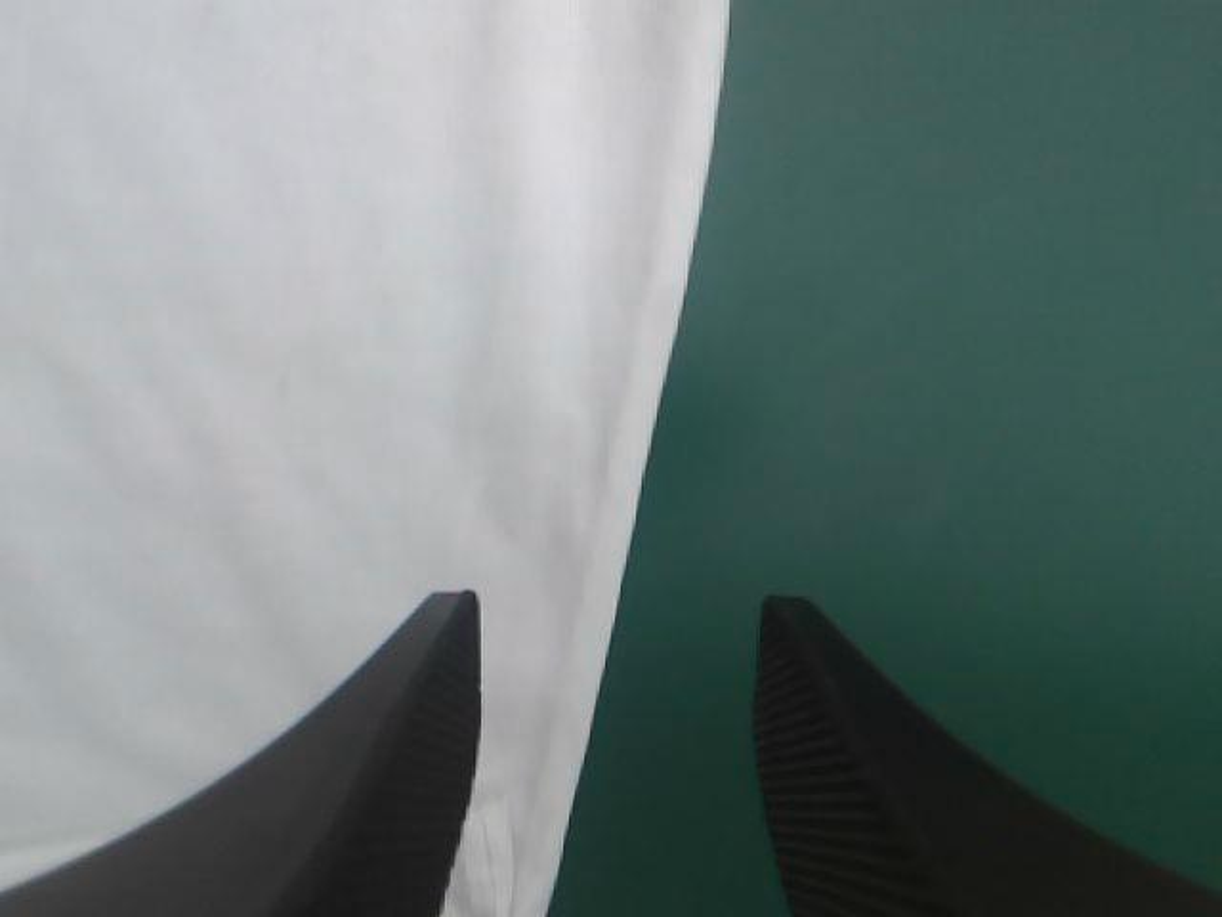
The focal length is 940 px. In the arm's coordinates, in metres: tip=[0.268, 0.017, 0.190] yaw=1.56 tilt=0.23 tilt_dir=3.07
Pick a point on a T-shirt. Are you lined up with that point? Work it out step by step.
T-shirt: at (325, 325)
Going straight down, the gripper lands at: (607, 482)
Gap right in the image ≈ -0.068 m
Gap up in the image ≈ 0.037 m
Image right, in the arm's axes = (cos(yaw), sin(yaw)) = (cos(1.56), sin(1.56)) = (0.011, 1.000)
Image up, in the arm's axes = (-sin(yaw), cos(yaw)) = (-1.000, 0.011)
Move = gap right · image right + gap up · image up = -0.068 · (0.011, 1.000) + 0.037 · (-1.000, 0.011) = (-0.038, -0.068) m
Target = tip + move = (0.268, 0.017) + (-0.038, -0.068) = (0.230, -0.051) m
Length of the move = √((-0.038)² + (-0.068)²) = 0.078 m
Lined up (within 0.02 m)? 0.078 ≥ 0.02, so no
